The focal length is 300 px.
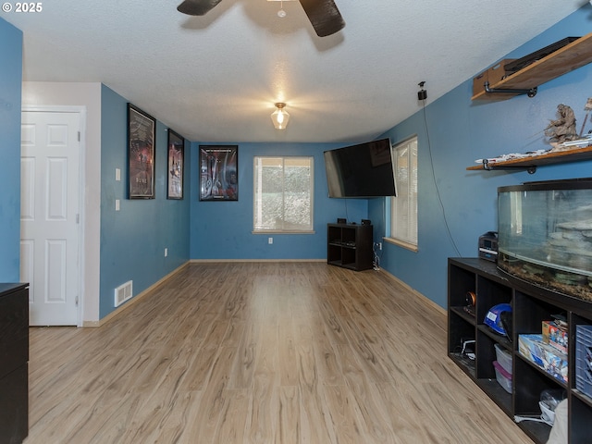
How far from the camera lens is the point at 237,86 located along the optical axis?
118 inches

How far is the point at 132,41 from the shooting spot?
84.8 inches

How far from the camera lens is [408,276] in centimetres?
419

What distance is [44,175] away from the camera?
287 centimetres

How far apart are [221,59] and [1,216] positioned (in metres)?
1.85

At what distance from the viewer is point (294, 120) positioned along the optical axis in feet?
14.1

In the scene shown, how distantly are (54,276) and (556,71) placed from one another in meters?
4.29

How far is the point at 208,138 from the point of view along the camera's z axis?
18.4ft

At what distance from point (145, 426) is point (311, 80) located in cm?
290

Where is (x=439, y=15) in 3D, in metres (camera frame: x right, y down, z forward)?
(0.88, -1.26, 1.84)

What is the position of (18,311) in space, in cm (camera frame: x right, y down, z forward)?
(-133, 43, 145)

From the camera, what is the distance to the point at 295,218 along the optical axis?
6.20 m

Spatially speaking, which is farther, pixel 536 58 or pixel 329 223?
pixel 329 223

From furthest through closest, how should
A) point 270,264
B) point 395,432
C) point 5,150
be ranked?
1. point 270,264
2. point 5,150
3. point 395,432

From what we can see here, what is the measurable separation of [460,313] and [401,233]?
8.41ft

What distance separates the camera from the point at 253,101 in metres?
3.46

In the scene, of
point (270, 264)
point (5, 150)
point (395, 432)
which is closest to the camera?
point (395, 432)

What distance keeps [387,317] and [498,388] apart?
131 cm

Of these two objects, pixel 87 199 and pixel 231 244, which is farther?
pixel 231 244

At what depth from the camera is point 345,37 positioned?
2.10 m

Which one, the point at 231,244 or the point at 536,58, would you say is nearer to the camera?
the point at 536,58

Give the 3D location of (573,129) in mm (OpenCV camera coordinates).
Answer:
(1492, -501, 1626)

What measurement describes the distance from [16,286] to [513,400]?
264cm
